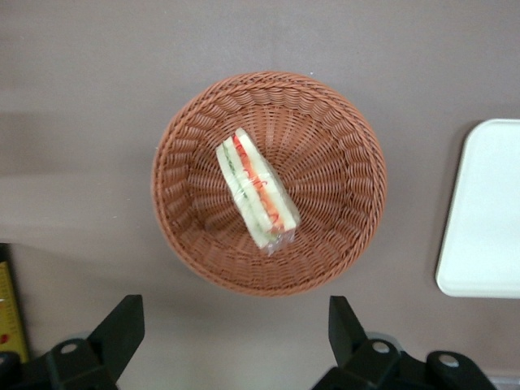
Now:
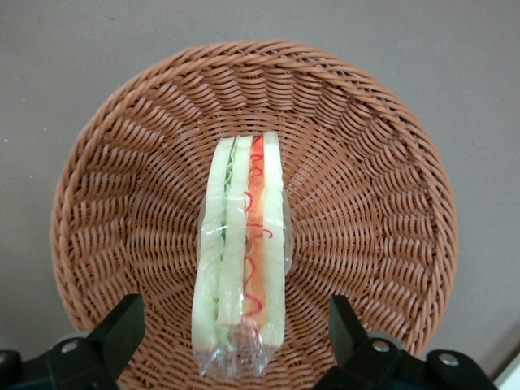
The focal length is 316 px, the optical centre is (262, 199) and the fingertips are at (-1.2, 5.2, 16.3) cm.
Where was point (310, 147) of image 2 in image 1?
[286, 121]
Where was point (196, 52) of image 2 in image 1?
[207, 91]
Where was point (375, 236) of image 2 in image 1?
[341, 166]
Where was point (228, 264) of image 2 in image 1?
[254, 207]
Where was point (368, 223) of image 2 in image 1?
[336, 158]
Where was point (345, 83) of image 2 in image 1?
[294, 84]
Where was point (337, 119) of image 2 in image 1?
[297, 103]
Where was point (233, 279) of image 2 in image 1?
[260, 212]
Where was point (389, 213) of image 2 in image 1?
[345, 149]
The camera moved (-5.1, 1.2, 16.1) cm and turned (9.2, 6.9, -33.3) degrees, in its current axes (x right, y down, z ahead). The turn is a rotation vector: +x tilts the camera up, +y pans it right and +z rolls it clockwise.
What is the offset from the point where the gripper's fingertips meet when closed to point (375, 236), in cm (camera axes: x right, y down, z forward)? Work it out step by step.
Match in image 1: (341, 166)
Lens distortion: small
Without the rotation = (341, 166) rotated by (-9.2, -6.9, 33.3) degrees = (295, 252)
Disparity in x = 295 − 375 = -80 px
Pixels from centre = 295 − 262 = 33 px
Depth = (focal length × move right − pixels from centre × move ahead) ÷ disparity = (316 × (-5.1) − 33 × 16.1) ÷ (-80) = (-1611.6 − 531.3) ÷ (-80) = -2142.9 ÷ (-80) = 26.8 cm
Right of the camera = (x − centre x) × depth ÷ focal length = (375 − 262) × 26.8 ÷ 316 = 9.6 cm
Down from the camera = (y − centre y) × depth ÷ focal length = (236 − 199) × 26.8 ÷ 316 = 3.1 cm
Offset = (right, down, depth) − fingertips = (9.6, 3.1, 26.8) − (-1.2, 5.2, 16.3) = (10.8, -2.1, 10.5) cm
Between the fingers? no
